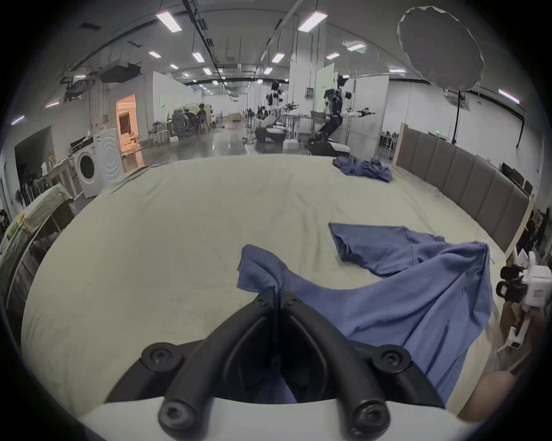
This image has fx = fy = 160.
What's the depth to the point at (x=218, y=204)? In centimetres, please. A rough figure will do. Looks like 40 centimetres.
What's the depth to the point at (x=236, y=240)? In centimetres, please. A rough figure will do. Looks like 29 centimetres.
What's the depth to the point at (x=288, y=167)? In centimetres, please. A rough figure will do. Looks like 66 centimetres.
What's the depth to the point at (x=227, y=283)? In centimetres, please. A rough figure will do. Looks like 22 centimetres.
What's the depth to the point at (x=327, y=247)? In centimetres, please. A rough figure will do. Looks like 29 centimetres.
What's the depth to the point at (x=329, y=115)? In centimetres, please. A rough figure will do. Looks like 222 centimetres.
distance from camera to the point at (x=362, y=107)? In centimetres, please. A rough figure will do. Roughly 239 centimetres.
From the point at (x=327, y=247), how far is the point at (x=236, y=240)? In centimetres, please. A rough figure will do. ~17 centimetres
